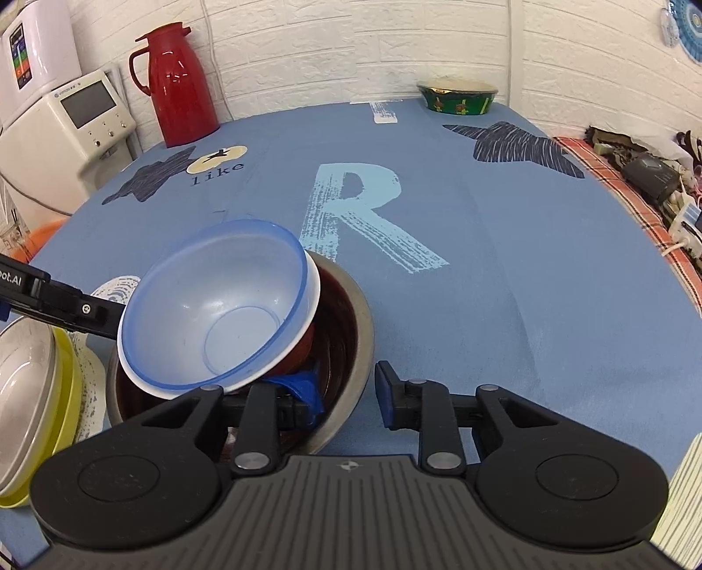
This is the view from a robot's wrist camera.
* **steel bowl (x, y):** (353, 307)
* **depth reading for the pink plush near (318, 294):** Not in view.
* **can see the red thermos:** Yes.
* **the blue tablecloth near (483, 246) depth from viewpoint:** 249 millimeters.
